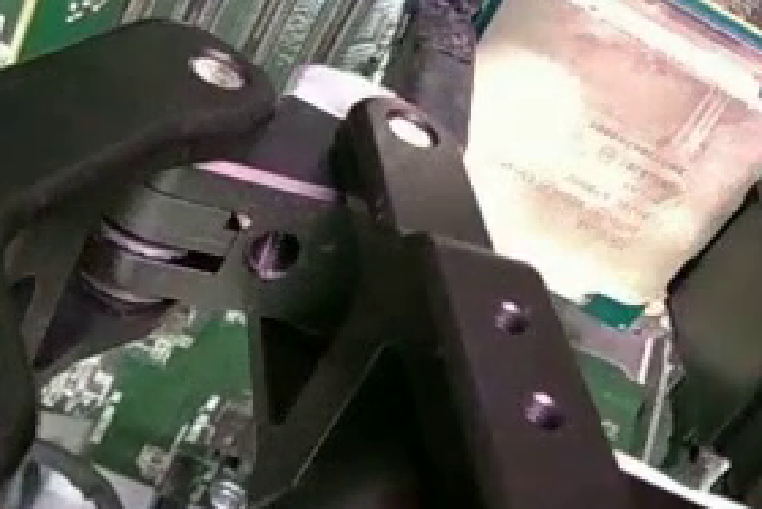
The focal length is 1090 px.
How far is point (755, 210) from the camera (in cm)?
14.8
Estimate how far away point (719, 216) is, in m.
0.152
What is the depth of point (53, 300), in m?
0.092
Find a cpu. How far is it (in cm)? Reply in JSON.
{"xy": [624, 137], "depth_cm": 14.4}
